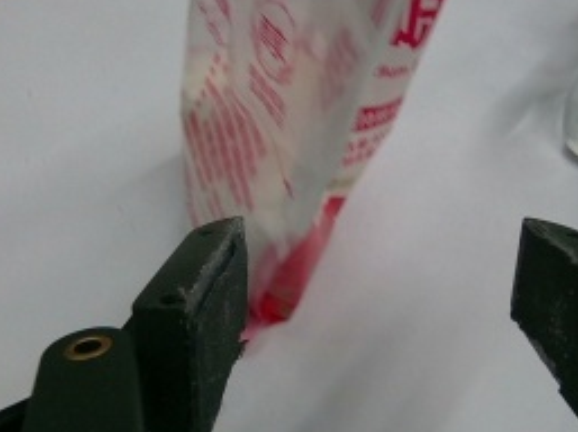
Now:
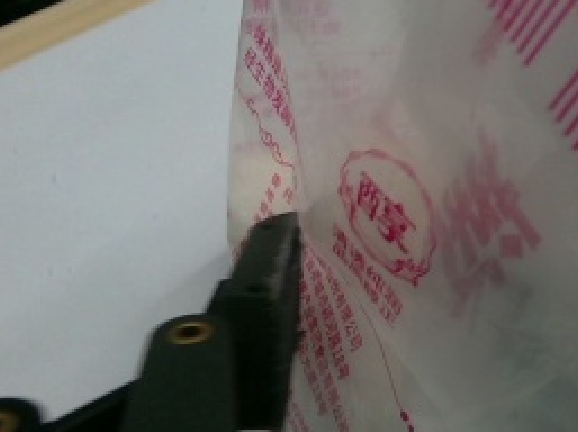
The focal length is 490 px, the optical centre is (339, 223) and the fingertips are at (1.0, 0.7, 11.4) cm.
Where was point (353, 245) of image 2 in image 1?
[259, 74]
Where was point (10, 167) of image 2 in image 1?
out of view
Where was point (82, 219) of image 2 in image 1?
[54, 125]
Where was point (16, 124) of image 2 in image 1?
out of view
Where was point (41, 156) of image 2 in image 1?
[18, 74]
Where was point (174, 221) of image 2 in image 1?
[136, 131]
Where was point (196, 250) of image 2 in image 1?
[154, 153]
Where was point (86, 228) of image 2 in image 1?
[58, 132]
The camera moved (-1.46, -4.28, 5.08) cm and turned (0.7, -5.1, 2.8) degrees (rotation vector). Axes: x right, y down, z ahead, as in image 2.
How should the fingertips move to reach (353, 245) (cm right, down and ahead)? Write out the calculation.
Same point in image 1: (259, 74)
Lens distortion: small
With the camera's turn undone = (259, 74) rotated by (-0.7, 5.1, -2.8) degrees = (297, 85)
Disparity in y = 85 - 245 = -160 px
Pixels from centre = 85 - 223 = -138 px
Depth = (focal length * move down - pixels from centre * move ahead) / disparity = (490 * (-4.28) - (-138) * 5.08) / (-160) = (-2097.2 - (-701.04)) / (-160) = -1396.16 / (-160) = 8.7 cm
Right of the camera = (x - centre x) * depth / focal length = (353 - 339) * 8.7 / 490 = 0.2 cm
Down from the camera = (y - centre y) * depth / focal length = (245 - 223) * 8.7 / 490 = 0.4 cm
From the fingertips = (right, down, depth) - fingertips = (0.2, 0.4, 8.7) - (1.0, 0.7, 11.4) = (-0.8, -0.3, -2.7) cm
Would the fingertips close on that exact spot? maybe
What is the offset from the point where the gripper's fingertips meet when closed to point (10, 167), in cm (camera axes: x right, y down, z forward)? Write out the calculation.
Same point in image 1: out of view, so can't triangulate
Depth by eye: about 24.7 cm
Right of the camera: about -16.8 cm
Down from the camera: about -2.8 cm
From the fingertips = (right, down, depth) - fingertips = (-16.8, -2.8, 24.7) - (1.0, 0.7, 11.4) = (-17.8, -3.5, 13.3) cm
Would the fingertips close on that exact spot? no
